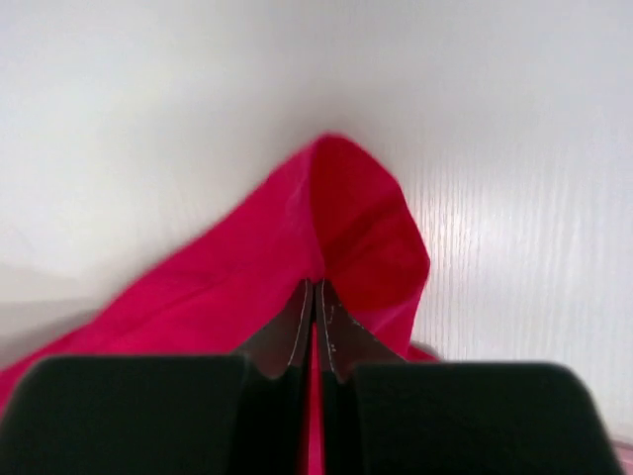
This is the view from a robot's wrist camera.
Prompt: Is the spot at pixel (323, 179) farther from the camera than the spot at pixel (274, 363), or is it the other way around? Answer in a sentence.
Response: Of the pair the spot at pixel (323, 179) and the spot at pixel (274, 363), the one farther out is the spot at pixel (323, 179).

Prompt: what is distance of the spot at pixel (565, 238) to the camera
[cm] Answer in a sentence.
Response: The distance between the camera and the spot at pixel (565, 238) comes out to 18.7 centimeters.

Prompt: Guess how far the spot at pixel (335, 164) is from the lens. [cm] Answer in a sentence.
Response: The range from the camera to the spot at pixel (335, 164) is 18.4 centimeters.

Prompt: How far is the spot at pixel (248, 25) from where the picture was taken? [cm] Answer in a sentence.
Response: The spot at pixel (248, 25) sits 17.9 centimeters from the camera.

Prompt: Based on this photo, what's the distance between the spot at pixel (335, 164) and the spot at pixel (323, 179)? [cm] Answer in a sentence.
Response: distance from the spot at pixel (335, 164) to the spot at pixel (323, 179) is roughly 0.9 centimeters

